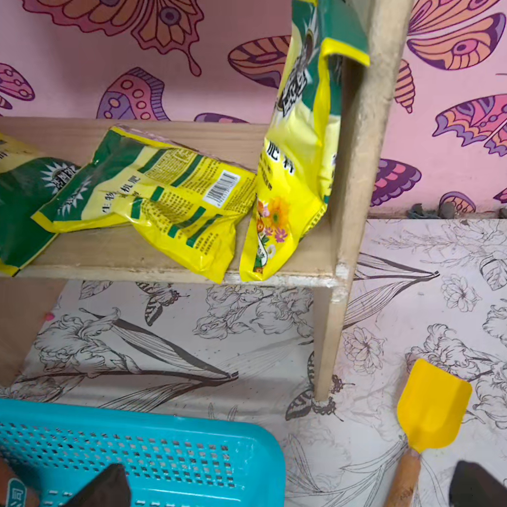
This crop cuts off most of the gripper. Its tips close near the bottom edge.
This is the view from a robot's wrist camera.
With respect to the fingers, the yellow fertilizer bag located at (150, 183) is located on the left.
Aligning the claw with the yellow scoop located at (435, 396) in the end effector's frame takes 17 cm to the right and 19 cm down.
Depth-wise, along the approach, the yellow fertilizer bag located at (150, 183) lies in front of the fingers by 20 cm.
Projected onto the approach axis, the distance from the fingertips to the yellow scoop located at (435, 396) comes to 24 cm.
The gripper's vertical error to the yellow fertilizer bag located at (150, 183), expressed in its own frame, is 4 cm up.
